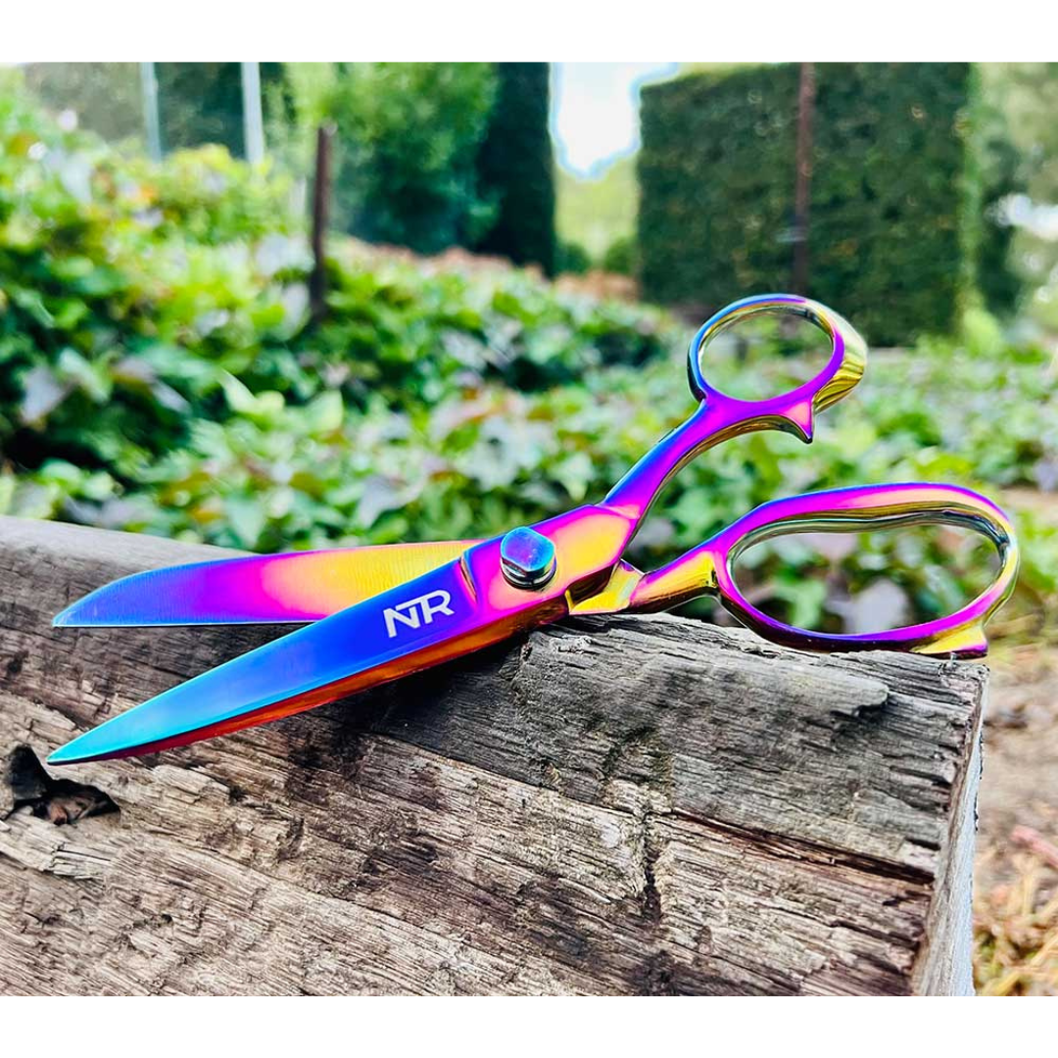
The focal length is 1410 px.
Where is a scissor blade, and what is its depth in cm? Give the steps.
Location: (306, 668)
Endpoints: (52, 763), (487, 607)
Size in the image = √((487 - 52)² + (763 - 607)²) = 462 px
Physical size ≈ 11.0 cm
Distance from the camera = focal length × physical size / size in the image = 1410 × 11.0 / 462 = 33.6 cm
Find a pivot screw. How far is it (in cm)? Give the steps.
Location: (527, 558)
Endpoints: (514, 529), (539, 589)
Size in the image = √((539 - 514)² + (589 - 529)²) = 65 px
Physical size ≈ 1.6 cm
Distance from the camera = focal length × physical size / size in the image = 1410 × 1.6 / 65 = 34.7 cm
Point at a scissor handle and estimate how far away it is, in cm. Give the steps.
Location: (845, 517)
Endpoints: (643, 578), (1017, 555)
Size in the image = √((1017 - 643)² + (578 - 555)²) = 375 px
Physical size ≈ 9.4 cm
Distance from the camera = focal length × physical size / size in the image = 1410 × 9.4 / 375 = 35.3 cm
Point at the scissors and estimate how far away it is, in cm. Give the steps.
Location: (523, 576)
Endpoints: (56, 753), (989, 502)
Size in the image = √((989 - 56)² + (753 - 502)²) = 966 px
Physical size ≈ 24.3 cm
Distance from the camera = focal length × physical size / size in the image = 1410 × 24.3 / 966 = 35.5 cm
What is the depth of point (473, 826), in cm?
34.1
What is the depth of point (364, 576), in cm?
36.8
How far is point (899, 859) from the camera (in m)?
0.30
